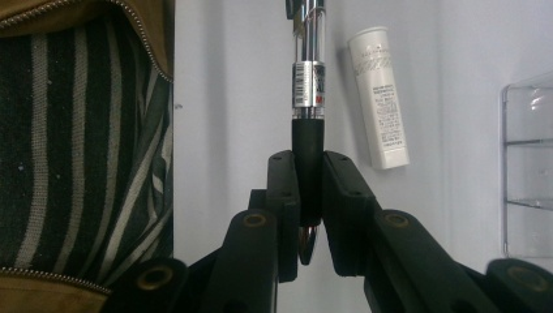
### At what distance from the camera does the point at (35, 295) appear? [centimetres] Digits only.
17.8

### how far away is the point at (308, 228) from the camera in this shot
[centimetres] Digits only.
8.9

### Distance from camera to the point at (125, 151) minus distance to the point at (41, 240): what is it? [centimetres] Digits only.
4.6

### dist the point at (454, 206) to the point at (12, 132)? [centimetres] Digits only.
28.5

